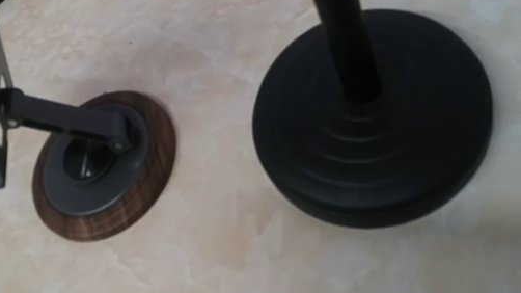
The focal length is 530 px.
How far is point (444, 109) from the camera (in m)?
0.211
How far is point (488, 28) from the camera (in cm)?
24.0
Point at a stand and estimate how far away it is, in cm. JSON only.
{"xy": [373, 124], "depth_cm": 22.0}
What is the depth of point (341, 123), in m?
0.226
